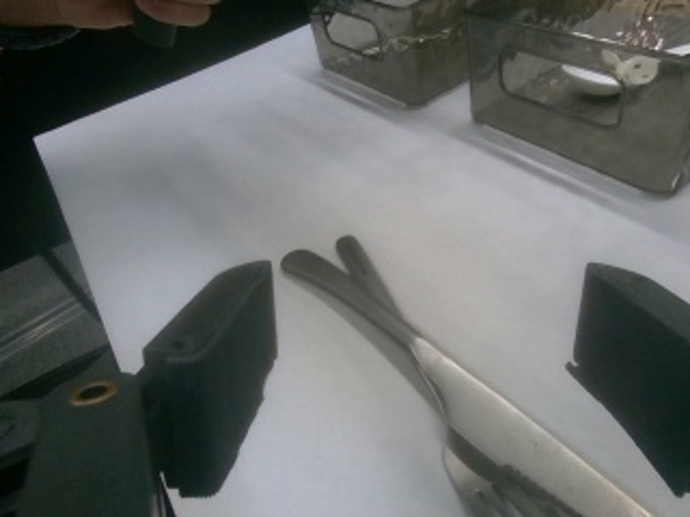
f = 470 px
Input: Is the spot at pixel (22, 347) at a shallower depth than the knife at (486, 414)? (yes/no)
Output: no
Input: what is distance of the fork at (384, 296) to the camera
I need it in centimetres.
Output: 23.7 centimetres
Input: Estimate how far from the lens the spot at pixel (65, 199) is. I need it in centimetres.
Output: 39.0 centimetres
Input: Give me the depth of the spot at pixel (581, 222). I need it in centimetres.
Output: 24.2 centimetres
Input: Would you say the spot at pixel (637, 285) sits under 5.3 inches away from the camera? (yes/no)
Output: yes
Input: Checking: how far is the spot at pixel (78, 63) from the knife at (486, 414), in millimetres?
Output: 1362 millimetres
